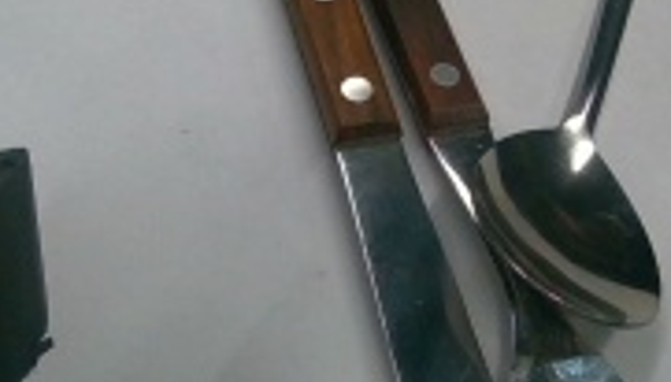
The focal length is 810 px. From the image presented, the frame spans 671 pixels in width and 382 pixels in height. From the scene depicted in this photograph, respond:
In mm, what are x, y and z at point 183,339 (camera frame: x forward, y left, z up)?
(134, 25, -24)

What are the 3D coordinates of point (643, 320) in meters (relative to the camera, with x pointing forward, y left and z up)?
(0.124, -0.047, -0.020)

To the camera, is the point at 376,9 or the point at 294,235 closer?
the point at 294,235

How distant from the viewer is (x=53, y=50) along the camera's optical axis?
0.165 meters

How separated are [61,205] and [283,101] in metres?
0.047

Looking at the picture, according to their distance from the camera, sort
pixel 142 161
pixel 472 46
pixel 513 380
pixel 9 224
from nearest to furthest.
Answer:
pixel 9 224 → pixel 513 380 → pixel 142 161 → pixel 472 46

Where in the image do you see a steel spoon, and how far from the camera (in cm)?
(580, 216), 13.4 cm

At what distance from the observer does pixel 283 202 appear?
0.149m

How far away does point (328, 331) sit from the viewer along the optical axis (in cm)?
13.6

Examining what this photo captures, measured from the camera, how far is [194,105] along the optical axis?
160 mm

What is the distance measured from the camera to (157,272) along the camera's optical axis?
0.458 ft

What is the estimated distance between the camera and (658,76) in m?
0.173

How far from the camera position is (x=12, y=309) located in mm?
80

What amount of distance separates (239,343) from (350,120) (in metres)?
0.044

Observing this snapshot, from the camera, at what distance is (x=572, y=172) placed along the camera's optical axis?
0.470 feet

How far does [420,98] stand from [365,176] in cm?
2.0

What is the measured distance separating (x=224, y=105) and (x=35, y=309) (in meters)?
0.083

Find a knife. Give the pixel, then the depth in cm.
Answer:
[350,27], 16.0 cm

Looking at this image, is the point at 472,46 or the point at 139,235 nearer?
the point at 139,235
